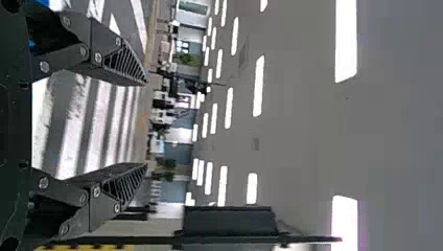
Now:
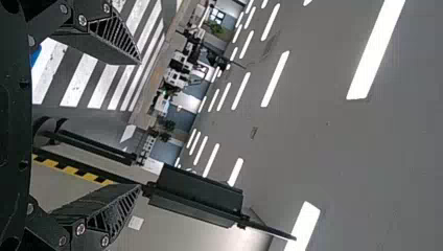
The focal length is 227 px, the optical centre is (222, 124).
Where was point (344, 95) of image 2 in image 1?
[333, 79]
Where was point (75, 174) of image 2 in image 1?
[91, 248]
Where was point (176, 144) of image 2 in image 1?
[181, 180]
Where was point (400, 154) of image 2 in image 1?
[414, 117]
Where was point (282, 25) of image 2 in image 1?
[247, 35]
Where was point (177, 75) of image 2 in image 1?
[162, 113]
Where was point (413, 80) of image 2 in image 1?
[395, 43]
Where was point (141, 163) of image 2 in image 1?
[154, 211]
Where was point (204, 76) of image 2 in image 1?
[189, 106]
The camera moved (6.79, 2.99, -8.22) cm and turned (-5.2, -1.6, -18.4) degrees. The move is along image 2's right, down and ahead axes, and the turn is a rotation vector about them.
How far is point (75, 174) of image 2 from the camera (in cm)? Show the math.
Match in image 1: (91, 248)
Lens distortion: small
With the camera's turn undone = (91, 248) rotated by (5.2, 1.6, 18.4) degrees = (76, 178)
Parallax in y = 178 - 174 = 4 px, too small to triangulate
Estimated depth: about 209.8 cm
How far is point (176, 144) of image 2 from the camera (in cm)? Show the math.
Match in image 1: (181, 180)
Lens distortion: small
With the camera's turn undone = (181, 180) rotated by (5.2, 1.6, 18.4) degrees = (176, 144)
Parallax in x = 176 - 176 = 0 px, too small to triangulate
Estimated depth: about 1254.5 cm
